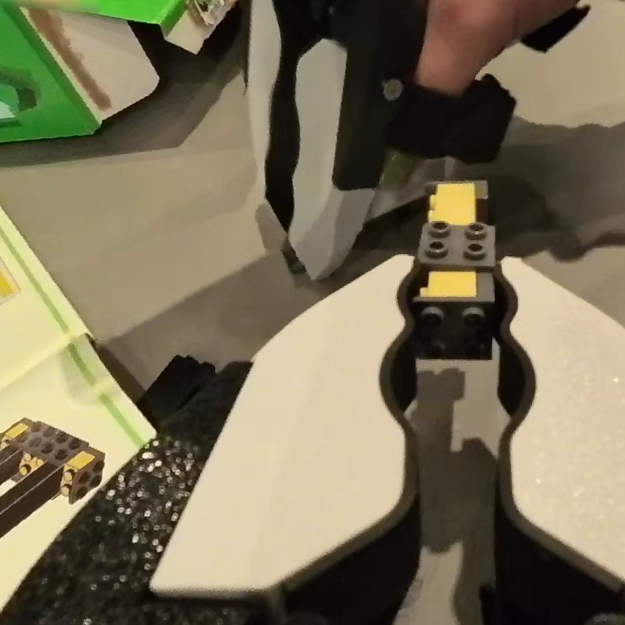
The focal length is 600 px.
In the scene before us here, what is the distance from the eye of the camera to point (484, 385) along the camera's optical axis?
0.601 feet

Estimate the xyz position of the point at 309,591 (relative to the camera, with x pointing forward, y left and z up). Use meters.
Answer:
(0.067, -0.001, -0.030)

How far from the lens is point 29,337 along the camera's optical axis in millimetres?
264

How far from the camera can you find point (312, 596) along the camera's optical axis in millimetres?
67

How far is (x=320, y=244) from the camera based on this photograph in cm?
21.3

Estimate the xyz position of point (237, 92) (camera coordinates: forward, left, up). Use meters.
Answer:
(0.352, 0.037, 0.124)

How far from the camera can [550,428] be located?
78 mm

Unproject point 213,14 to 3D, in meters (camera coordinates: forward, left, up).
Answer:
(0.329, 0.046, 0.155)

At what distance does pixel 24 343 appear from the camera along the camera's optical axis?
0.264 m

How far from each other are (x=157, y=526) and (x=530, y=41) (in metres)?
0.209

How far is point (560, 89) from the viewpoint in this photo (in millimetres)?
266

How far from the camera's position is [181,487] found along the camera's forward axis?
3.16 inches

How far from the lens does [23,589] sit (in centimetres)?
7.3
